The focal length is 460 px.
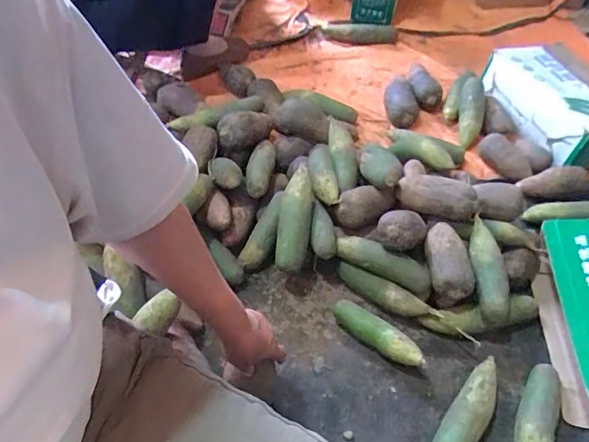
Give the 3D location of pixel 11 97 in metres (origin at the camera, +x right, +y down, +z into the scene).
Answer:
(-0.125, -0.054, 0.202)

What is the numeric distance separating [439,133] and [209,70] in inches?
23.84

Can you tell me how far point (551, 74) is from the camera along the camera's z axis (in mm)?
1071

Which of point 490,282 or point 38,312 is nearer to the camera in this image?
point 38,312

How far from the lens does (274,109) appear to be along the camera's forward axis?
1.031 metres

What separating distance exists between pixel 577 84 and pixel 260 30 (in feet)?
2.625

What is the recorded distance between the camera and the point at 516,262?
2.847 ft

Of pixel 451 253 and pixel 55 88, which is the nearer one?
pixel 55 88

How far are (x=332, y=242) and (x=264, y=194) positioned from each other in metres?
0.162

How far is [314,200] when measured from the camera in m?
0.855

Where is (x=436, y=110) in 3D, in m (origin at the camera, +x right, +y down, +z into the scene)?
(0.356, -0.276, 1.147)

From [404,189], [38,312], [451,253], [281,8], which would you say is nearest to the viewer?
[38,312]

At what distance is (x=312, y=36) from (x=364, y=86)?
8.36 inches

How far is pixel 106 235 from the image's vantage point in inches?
13.87

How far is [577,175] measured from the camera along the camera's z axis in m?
0.994

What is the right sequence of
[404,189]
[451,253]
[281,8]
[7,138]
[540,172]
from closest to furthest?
[7,138] < [451,253] < [404,189] < [540,172] < [281,8]

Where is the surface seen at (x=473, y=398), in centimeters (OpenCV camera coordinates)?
(27.7, 27.6, 71.1)

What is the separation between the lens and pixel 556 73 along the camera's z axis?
107.2 centimetres

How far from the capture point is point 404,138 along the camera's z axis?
3.457 ft

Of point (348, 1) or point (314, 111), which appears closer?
point (314, 111)

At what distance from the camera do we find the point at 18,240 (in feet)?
0.721

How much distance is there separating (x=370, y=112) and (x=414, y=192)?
0.357 metres

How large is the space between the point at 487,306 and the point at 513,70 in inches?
24.30
